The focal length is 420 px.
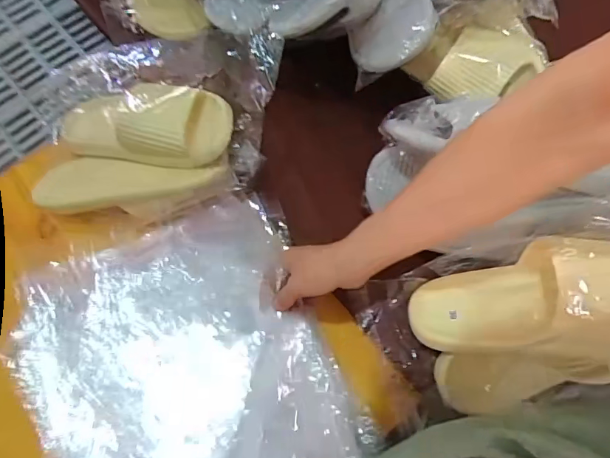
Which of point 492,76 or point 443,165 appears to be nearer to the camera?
point 443,165

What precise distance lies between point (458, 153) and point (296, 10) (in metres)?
0.282

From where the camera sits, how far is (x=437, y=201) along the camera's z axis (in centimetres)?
30.6

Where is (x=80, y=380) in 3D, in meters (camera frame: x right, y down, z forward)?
(-0.244, 0.164, 0.458)

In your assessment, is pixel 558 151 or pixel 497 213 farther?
pixel 497 213

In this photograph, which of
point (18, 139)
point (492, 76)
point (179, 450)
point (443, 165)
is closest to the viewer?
point (443, 165)

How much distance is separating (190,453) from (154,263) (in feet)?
0.705

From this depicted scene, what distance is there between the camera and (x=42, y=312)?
47.6 centimetres

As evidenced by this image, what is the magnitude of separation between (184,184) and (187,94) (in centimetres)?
10.7

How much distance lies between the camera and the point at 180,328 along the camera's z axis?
0.495 m

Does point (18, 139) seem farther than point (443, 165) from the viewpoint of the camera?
Yes

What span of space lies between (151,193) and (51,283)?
0.503 feet

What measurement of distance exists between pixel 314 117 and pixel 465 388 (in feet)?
1.254

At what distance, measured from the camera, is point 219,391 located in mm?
473

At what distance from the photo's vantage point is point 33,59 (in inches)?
27.25

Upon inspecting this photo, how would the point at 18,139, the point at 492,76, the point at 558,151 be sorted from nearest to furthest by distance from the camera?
1. the point at 558,151
2. the point at 492,76
3. the point at 18,139

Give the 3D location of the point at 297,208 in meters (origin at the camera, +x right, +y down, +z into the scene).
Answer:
(-0.010, -0.029, 0.603)

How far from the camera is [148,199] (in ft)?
1.686

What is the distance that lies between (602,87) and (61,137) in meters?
0.613

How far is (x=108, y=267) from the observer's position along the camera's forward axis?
20.12 inches

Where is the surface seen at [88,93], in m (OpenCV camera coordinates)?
(-0.338, -0.212, 0.659)

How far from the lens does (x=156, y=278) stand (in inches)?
19.97

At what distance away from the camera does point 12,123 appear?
0.656m
